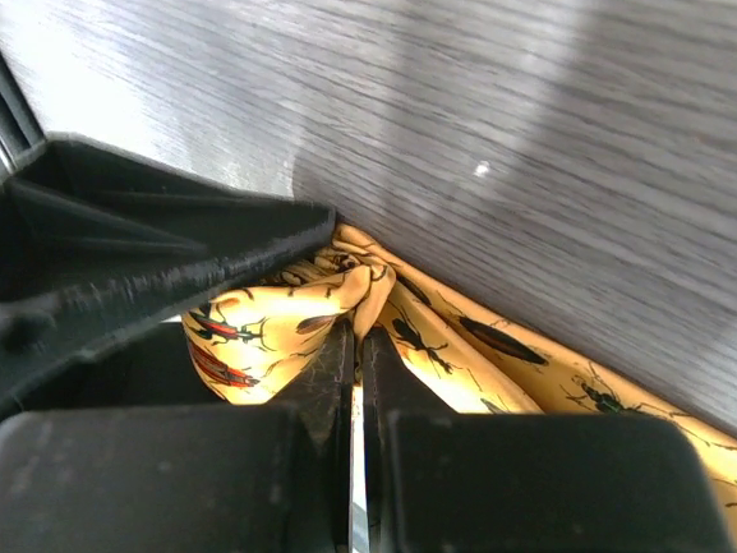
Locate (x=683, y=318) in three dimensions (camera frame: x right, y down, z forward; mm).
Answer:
(61, 8, 95)

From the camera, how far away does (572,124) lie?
8.7 centimetres

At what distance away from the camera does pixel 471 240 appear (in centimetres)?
12.0

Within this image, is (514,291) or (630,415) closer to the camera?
(630,415)

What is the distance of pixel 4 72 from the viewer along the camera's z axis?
0.26 metres

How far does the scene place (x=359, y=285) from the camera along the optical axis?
0.13 meters

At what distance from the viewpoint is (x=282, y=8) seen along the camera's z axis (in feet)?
0.38

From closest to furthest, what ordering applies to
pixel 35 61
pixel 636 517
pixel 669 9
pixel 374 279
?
1. pixel 636 517
2. pixel 669 9
3. pixel 374 279
4. pixel 35 61

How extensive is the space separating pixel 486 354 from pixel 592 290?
39mm

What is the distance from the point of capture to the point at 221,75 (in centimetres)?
14.5

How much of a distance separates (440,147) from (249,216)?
0.197 feet

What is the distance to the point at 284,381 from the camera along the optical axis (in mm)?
140

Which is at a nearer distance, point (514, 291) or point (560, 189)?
point (560, 189)

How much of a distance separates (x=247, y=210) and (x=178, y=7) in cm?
6.0

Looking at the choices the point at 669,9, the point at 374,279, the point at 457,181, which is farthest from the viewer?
the point at 374,279

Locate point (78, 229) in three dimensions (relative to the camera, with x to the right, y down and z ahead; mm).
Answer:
(-75, -12, 129)

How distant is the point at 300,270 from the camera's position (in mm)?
145

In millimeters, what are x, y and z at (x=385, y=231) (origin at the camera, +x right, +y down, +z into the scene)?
(5, -12, 139)

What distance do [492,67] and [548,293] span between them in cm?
5.2

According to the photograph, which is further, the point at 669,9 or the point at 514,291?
the point at 514,291

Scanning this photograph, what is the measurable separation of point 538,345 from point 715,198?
0.179 ft

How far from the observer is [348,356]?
0.385 feet

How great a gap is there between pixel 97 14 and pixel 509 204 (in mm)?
157
